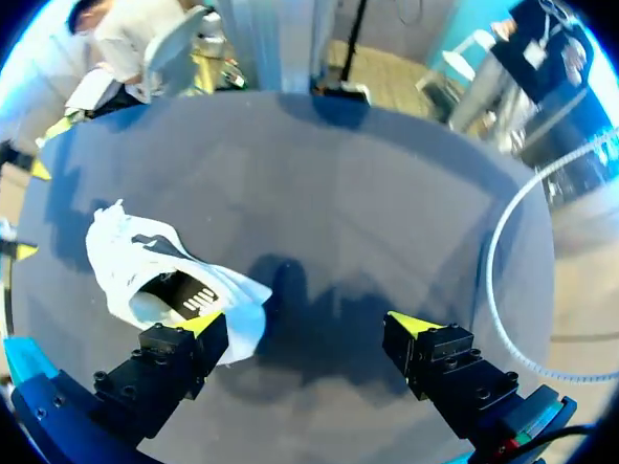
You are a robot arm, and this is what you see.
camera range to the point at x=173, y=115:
305 mm
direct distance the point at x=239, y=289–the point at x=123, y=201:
266 mm
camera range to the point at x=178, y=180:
276 mm
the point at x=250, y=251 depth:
258 mm
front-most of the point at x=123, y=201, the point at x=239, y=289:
the point at x=239, y=289
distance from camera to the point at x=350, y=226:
273 mm
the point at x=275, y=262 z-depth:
257 mm
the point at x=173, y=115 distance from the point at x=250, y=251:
296 mm
